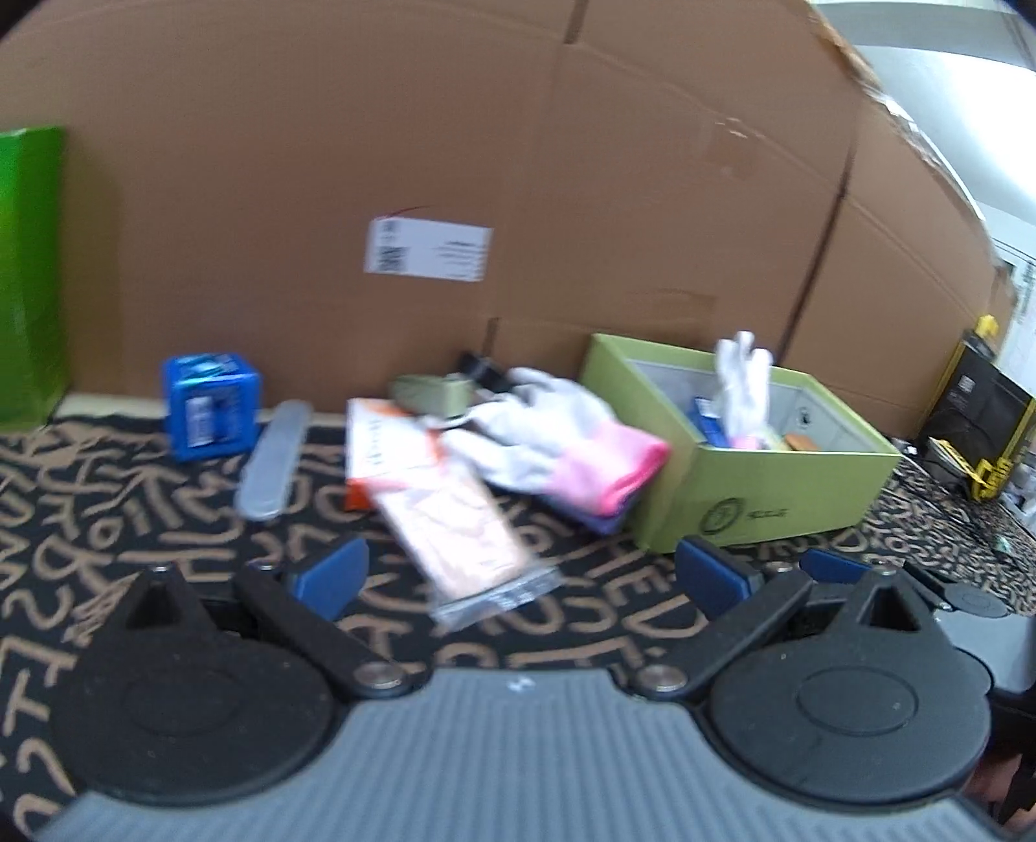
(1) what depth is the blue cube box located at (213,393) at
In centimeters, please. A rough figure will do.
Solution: 25 centimeters
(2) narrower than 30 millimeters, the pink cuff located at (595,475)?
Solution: no
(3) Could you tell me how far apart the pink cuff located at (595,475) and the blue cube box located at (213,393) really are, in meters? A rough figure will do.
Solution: 0.24 meters
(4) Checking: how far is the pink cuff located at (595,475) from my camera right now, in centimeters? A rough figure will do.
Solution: 29 centimeters
